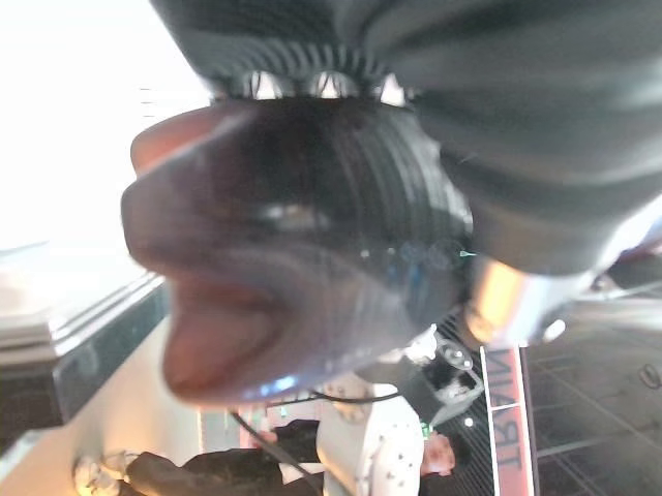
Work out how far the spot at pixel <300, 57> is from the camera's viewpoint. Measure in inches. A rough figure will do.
3 inches
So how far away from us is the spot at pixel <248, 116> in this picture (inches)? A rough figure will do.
3 inches
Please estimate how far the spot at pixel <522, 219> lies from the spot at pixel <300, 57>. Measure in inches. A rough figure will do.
3 inches
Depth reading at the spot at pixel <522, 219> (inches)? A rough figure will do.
3 inches
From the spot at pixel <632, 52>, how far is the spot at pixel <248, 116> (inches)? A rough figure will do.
3 inches
